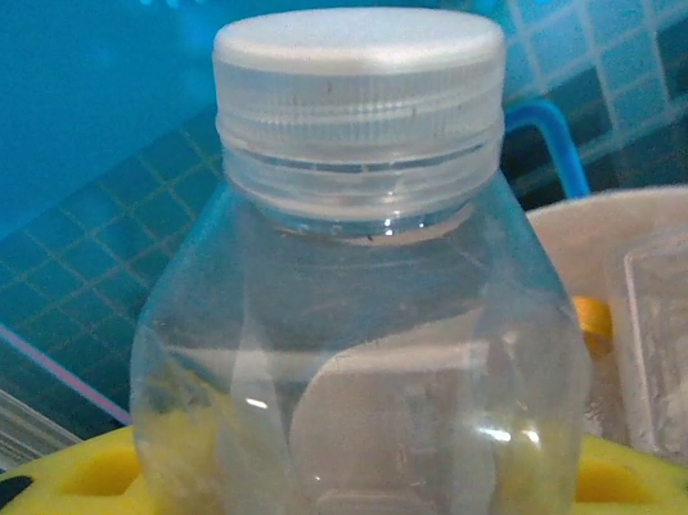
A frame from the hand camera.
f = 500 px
**Question:** Roughly how far is point (587, 272) from point (648, 140) in the actual scene (mm)? Digits only.
**Answer:** 176

**Question:** Depth estimate for point (243, 12), please. In mm, please. Digits only.
**Answer:** 297

**Question:** depth of point (648, 140)
In mm, please. Digits only.
**Answer:** 360

**Question:** Estimate depth: point (88, 188). In mm, please. Digits only.
**Answer:** 360

